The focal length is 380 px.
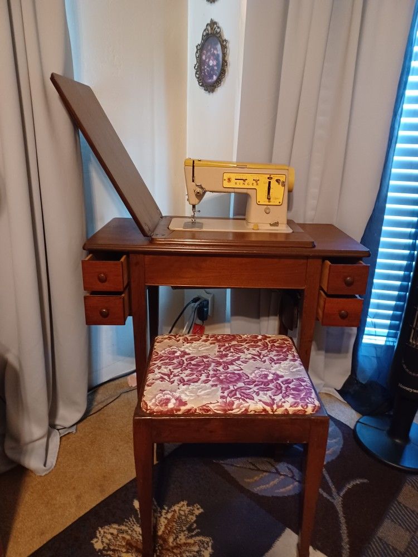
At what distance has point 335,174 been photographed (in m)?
1.44

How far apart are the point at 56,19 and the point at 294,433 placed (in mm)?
1304

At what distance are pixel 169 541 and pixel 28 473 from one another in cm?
55

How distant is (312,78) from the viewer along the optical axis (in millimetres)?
1321

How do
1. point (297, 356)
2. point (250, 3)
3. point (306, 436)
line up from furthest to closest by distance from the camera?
1. point (250, 3)
2. point (297, 356)
3. point (306, 436)

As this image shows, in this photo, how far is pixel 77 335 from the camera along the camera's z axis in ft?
4.52

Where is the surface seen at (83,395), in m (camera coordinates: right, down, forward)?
(-0.48, 0.45, 1.46)

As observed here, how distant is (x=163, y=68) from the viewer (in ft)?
5.11

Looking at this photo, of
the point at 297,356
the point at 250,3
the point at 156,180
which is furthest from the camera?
the point at 156,180

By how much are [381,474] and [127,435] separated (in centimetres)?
92

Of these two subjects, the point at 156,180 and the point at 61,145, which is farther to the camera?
the point at 156,180

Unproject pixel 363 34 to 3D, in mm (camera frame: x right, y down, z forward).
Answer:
(527, -833, 1300)

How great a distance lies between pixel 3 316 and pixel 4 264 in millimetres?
175

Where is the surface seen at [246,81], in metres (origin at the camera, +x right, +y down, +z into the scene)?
(0.14, -0.72, 1.38)

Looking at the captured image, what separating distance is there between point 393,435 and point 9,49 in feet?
5.84

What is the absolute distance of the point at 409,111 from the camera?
1383 millimetres

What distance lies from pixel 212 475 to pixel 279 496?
0.75 feet

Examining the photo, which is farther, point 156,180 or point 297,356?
point 156,180

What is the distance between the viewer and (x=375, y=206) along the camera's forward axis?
1.47 metres

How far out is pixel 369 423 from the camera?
1.53 m

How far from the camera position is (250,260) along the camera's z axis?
3.67ft

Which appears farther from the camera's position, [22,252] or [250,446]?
[250,446]

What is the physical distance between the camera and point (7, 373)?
126 centimetres
